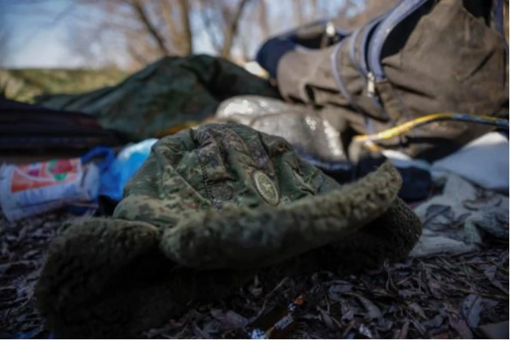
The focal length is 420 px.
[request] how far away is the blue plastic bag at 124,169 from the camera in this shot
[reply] The depth is 78 cm.
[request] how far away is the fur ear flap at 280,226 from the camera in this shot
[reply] The depth is 34 cm.
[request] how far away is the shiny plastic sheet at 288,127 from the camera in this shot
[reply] The depth is 84 cm.
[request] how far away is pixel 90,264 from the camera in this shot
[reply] The depth is 39 cm.
